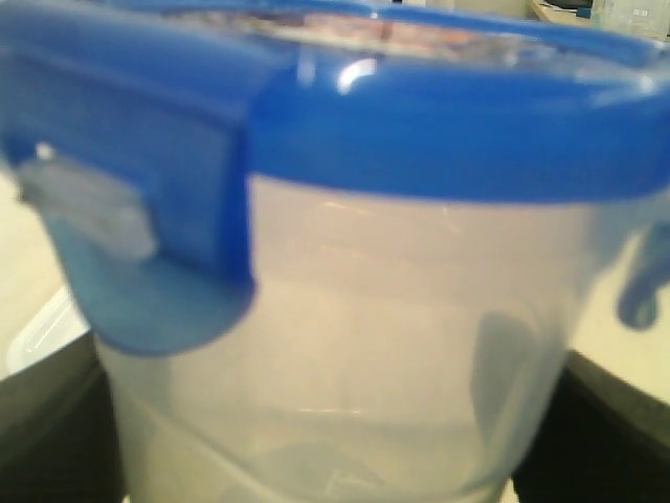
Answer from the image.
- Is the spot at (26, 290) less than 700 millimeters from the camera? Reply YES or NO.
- YES
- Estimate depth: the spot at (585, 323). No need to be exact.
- 307 millimeters
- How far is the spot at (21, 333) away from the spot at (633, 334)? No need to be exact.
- 344 millimeters
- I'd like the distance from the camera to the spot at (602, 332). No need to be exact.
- 299 millimeters
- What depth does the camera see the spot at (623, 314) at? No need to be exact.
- 319 millimeters
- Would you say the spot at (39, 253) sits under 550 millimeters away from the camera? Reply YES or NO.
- YES
